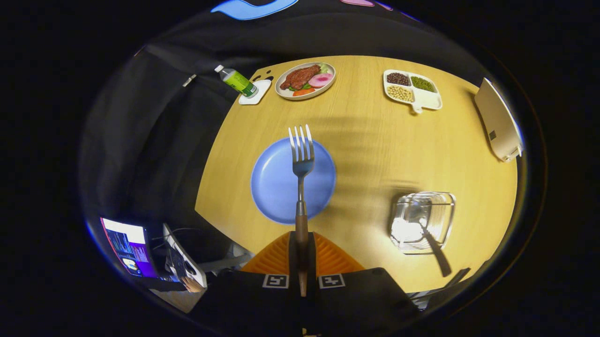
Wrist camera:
- Estimate how far the small green-labelled bottle located at (237,80) lies from the pale wooden counter located at (366,149) in the physical scene.
- 48.2 cm
- Quick sanity check: the round blue plate located at (281,185) more than 10 cm out from the camera? (Y/N)
- Y
- Check which of the pale wooden counter located at (366,149) and the spot at pixel (398,214) is farther from the camera.
- the pale wooden counter located at (366,149)
- What's the z-distance of the spot at pixel (333,199) from the camera?
- 29.5 cm
- Of the two, the spot at pixel (309,185) and the small green-labelled bottle located at (237,80), which is closest to the camera?
- the spot at pixel (309,185)
- closest to cam between the spot at pixel (185,226) and the spot at pixel (350,286)?
- the spot at pixel (350,286)
- distance from camera to the spot at pixel (256,264)?
- 8.2 cm
